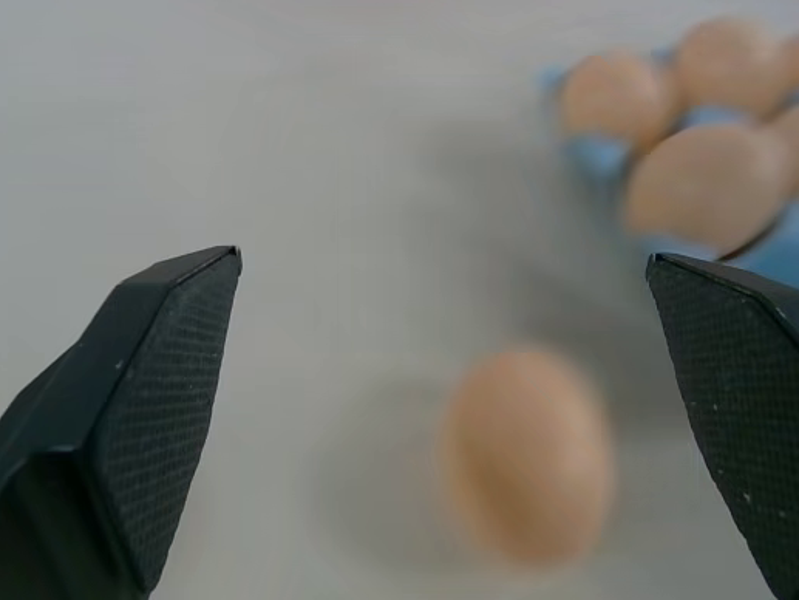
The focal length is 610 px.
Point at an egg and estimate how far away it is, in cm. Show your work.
Position in the image: (714, 186)
Endpoints: (694, 243), (725, 125)
Apparent size = sqrt((725 - 694)^2 + (243 - 125)^2) = 122 px
Physical size: about 3.6 cm
Distance = focal length * physical size / apparent size = 610 * 3.6 / 122 = 18.0 cm
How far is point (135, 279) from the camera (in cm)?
7.9
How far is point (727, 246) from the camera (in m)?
0.170
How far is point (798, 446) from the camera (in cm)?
6.6
